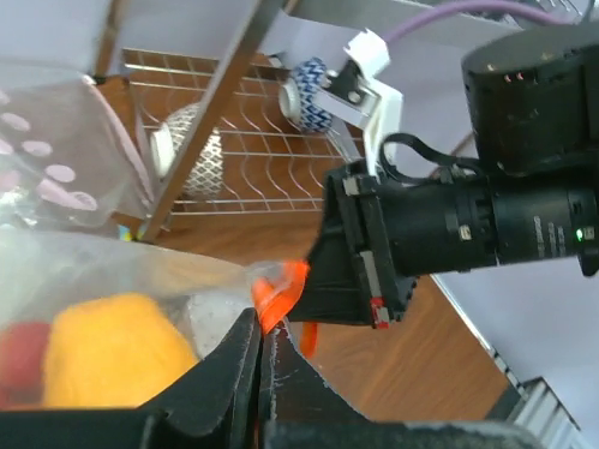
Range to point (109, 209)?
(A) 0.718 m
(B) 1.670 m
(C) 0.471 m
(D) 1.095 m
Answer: C
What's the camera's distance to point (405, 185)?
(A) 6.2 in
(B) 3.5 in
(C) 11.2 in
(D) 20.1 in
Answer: C
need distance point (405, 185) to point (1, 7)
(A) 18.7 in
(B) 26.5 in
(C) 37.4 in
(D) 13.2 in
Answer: A
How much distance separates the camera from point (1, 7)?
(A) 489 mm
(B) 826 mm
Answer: A
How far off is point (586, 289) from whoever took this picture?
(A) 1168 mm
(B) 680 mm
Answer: B
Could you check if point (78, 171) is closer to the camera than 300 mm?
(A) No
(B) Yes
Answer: A
